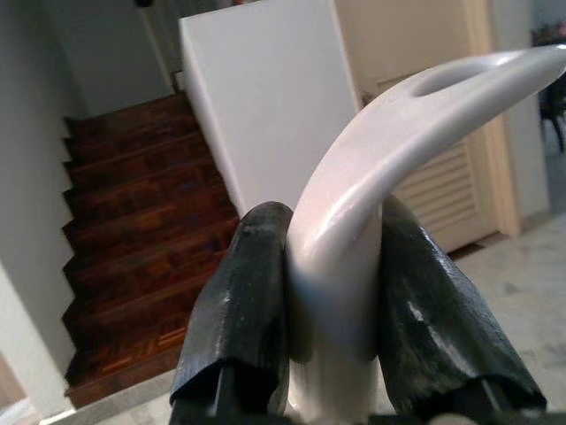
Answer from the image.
Quick one: depth of point (344, 311)?
1) 30 mm
2) 65 mm
2)
Depth estimate for point (325, 372), please.
1) 73 mm
2) 45 mm
1)
What depth does the camera see point (299, 266) at?
1) 37 mm
2) 64 mm
2)
How far from the camera would you say point (363, 351) is?
1) 125 mm
2) 71 mm
2)
how far is it point (297, 300) to point (325, 372)
Measure in millimetres.
19 mm
How far would I have to move to get from point (363, 351) to point (344, 311) in a straight line, in millimetres?
12 mm
